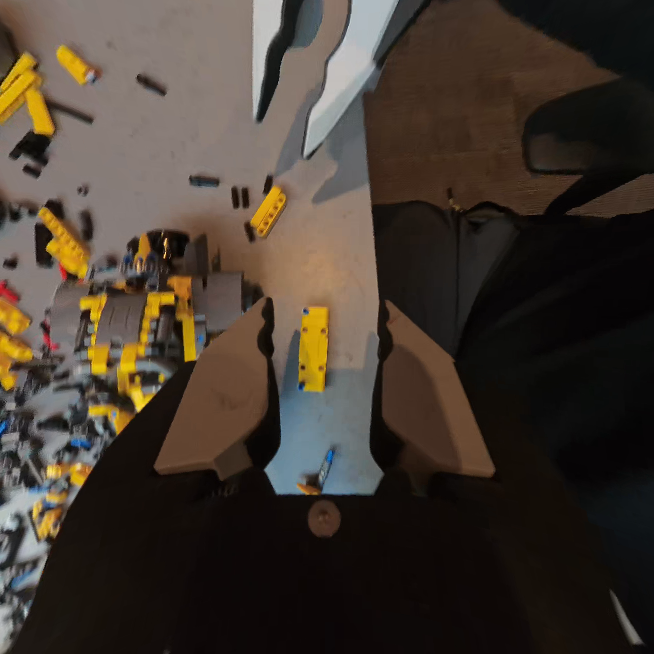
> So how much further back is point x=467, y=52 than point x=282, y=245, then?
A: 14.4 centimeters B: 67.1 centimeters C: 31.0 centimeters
B
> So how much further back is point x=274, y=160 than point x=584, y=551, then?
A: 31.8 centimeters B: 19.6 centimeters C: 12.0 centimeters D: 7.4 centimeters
B
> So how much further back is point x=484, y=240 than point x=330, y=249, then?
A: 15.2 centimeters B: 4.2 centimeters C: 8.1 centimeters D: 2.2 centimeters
C
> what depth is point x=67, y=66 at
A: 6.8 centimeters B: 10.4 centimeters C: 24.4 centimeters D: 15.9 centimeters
C
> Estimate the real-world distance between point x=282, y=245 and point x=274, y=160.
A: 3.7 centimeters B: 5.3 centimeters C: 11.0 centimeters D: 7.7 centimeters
D
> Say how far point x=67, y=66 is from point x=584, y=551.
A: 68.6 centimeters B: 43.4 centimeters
B
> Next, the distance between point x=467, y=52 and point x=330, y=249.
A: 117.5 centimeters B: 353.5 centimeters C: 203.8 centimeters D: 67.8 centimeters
A
